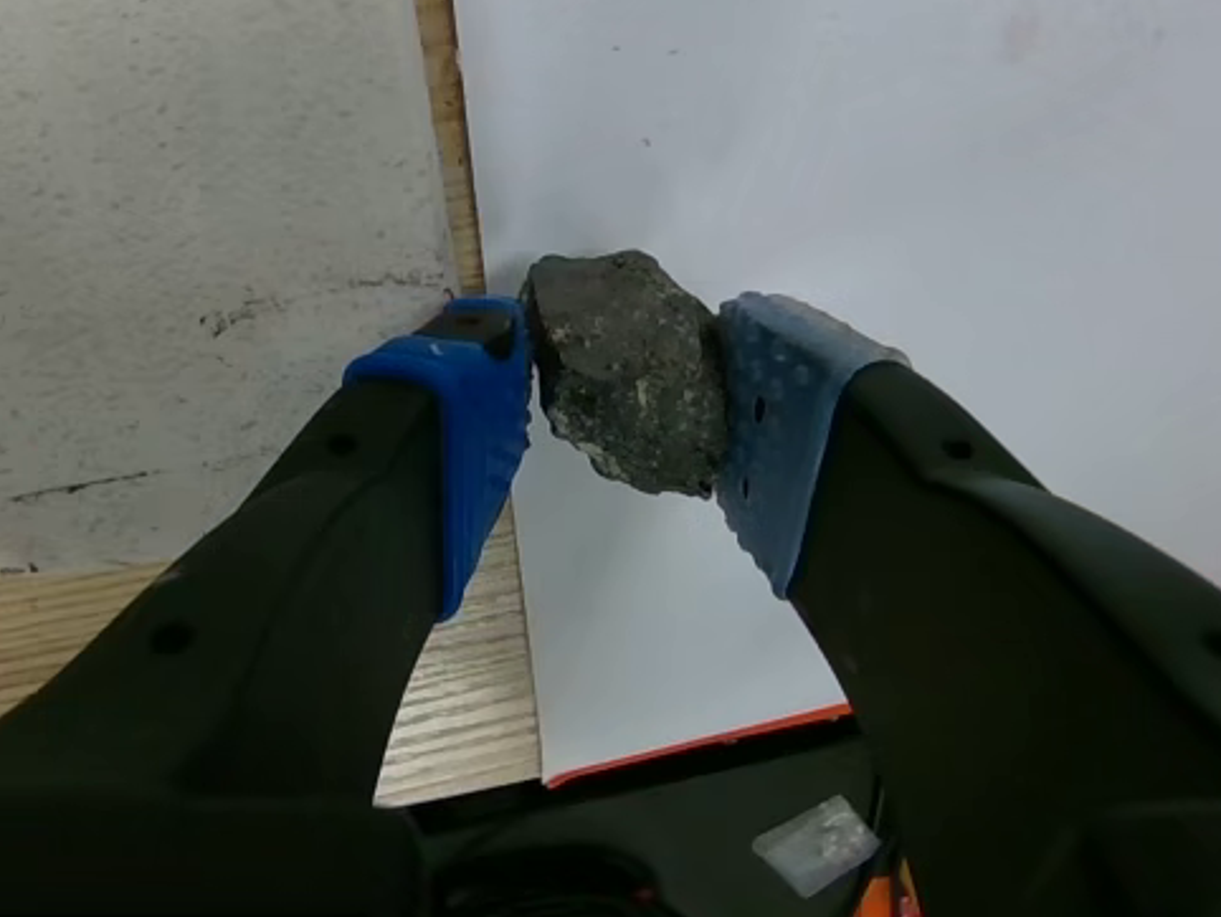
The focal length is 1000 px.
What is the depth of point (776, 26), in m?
0.109
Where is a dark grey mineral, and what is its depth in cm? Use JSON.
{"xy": [629, 353], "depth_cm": 12.0}
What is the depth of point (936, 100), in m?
0.118
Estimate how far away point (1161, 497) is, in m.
0.163
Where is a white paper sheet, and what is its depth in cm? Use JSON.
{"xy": [915, 26], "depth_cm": 11.2}
